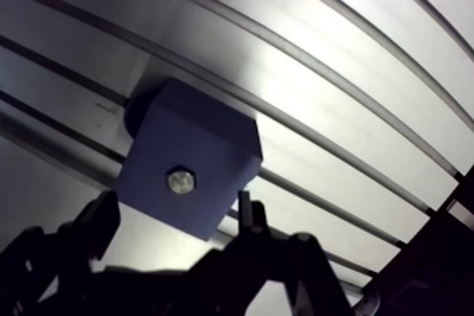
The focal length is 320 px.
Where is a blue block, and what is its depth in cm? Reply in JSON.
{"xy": [194, 134], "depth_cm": 18.6}
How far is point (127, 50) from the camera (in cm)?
22.7
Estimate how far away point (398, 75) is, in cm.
23.3
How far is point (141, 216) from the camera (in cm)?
28.8
